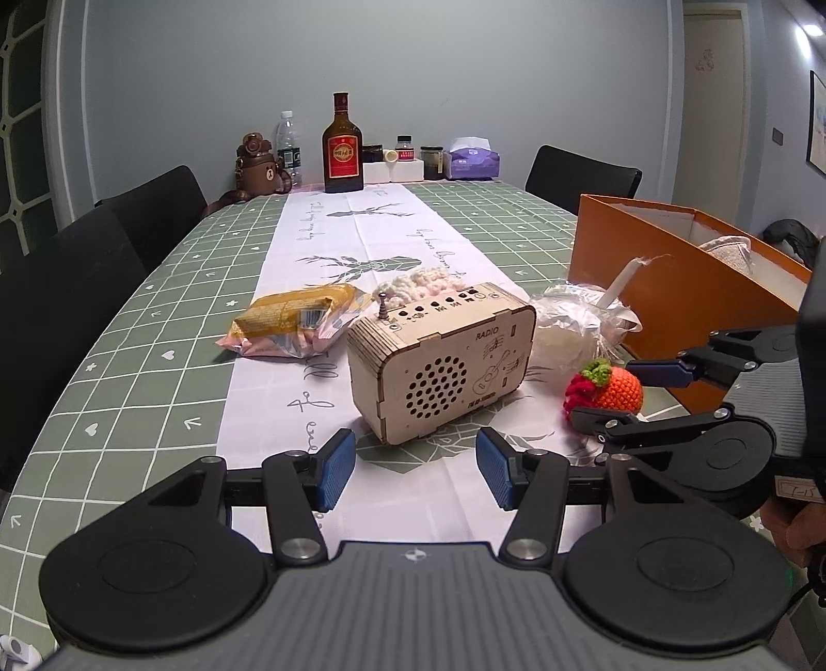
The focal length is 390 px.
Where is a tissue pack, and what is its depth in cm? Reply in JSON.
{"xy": [473, 160], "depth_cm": 99.4}
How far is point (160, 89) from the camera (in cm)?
72.4
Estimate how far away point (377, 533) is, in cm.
18.1
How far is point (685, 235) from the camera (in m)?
0.41
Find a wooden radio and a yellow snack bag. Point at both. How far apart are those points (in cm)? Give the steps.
Wooden radio: pixel (439, 361), depth ≈ 21.2 cm
Yellow snack bag: pixel (294, 320), depth ≈ 29.6 cm
Gap in the image plane ≈ 11.3 cm
Depth gap = 29.6 − 21.2 = 8.4 cm
Distance = √(gap in the image plane² + depth gap²) = √(11.3² + 8.4²) = 14.1 cm
